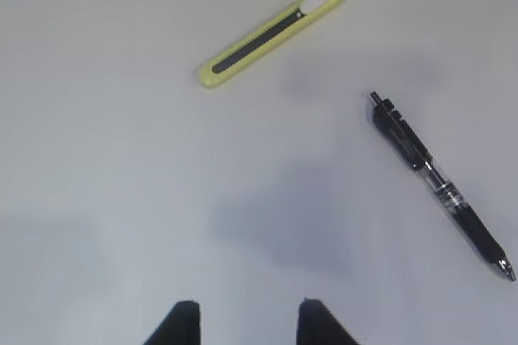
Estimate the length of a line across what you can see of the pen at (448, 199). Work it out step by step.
True span ≈ 14.3 cm
Edge pixels: (371, 98), (508, 278)
Apparent span = √((508 - 371)² + (278 - 98)²) = 226 px
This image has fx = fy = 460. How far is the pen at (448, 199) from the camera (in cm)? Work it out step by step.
Depth = focal length × true span / apparent span = 460 × 14.3 / 226 = 29.1 cm
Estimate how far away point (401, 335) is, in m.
0.282
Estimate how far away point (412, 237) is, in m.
0.295
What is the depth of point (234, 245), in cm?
28.2
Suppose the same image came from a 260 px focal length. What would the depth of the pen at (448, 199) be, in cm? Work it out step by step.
Depth = focal length × true span / apparent span = 260 × 14.3 / 226 = 16.5 cm
